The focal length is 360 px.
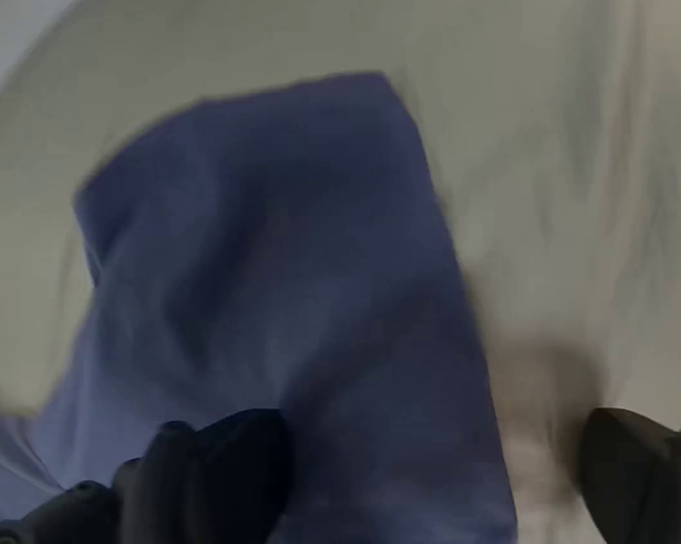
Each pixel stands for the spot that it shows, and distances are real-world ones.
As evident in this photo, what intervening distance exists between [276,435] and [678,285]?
0.138 metres

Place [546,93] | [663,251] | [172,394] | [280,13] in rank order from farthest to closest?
[280,13] > [172,394] > [546,93] > [663,251]

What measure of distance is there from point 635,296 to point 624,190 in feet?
0.114

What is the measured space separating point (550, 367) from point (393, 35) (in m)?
0.139

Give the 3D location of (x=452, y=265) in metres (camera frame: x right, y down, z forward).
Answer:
(0.033, -0.002, 0.103)

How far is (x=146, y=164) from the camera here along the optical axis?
0.157 meters

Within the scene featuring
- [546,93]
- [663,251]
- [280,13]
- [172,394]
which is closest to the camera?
[663,251]

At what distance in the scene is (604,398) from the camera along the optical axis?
0.264ft

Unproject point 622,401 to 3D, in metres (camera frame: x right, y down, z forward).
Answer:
(0.078, 0.039, 0.078)

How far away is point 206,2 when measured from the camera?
0.618 feet

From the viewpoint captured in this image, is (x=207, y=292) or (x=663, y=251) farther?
(x=207, y=292)

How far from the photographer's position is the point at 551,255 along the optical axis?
93 millimetres

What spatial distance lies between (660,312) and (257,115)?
16.2 cm

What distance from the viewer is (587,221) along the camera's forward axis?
0.298ft

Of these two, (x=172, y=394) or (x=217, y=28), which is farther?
(x=217, y=28)

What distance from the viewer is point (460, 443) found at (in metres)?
0.096

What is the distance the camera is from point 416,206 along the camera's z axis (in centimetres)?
10.8

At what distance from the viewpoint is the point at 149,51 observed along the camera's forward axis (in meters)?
0.197

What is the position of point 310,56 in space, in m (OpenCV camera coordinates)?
(-0.017, -0.092, 0.141)

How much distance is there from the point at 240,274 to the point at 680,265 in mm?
147

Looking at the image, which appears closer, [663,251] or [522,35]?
[663,251]

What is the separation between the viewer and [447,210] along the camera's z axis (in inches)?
4.20
